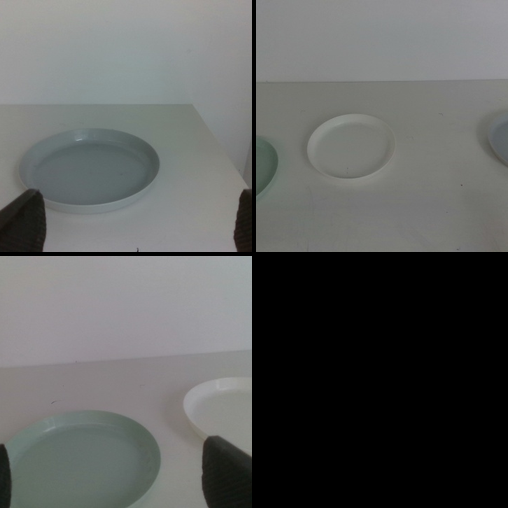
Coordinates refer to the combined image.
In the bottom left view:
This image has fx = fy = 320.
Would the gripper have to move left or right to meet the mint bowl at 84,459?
left

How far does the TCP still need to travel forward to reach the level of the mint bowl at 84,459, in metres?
0.220 m

